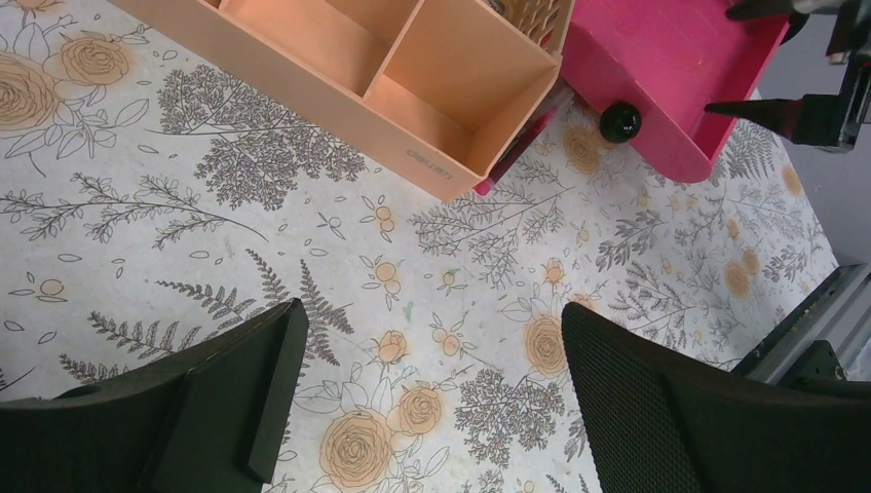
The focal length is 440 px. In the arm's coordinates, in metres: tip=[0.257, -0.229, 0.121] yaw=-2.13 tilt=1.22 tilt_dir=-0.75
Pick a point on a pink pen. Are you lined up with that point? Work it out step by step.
Pink pen: at (564, 98)
Spot straight below the gripper: (339, 338)
Offset right in the picture ≈ 0.173 m
Offset up in the picture ≈ 0.205 m
Picture right, in the arm's axes = (cos(yaw), sin(yaw)) = (cos(-2.13), sin(-2.13)) = (-0.531, -0.848)
Picture up, in the arm's axes = (-sin(yaw), cos(yaw)) = (0.848, -0.531)
Move = offset right × picture right + offset up × picture up = 0.173 × (-0.531, -0.848) + 0.205 × (0.848, -0.531) = (0.082, -0.256) m
Target = tip + move = (0.257, -0.229) + (0.082, -0.256) = (0.339, -0.485) m
Distance to move = √(0.082² + (-0.256)²) = 0.269 m
Lined up (within 0.02 m)? 0.269 ≥ 0.02, so no
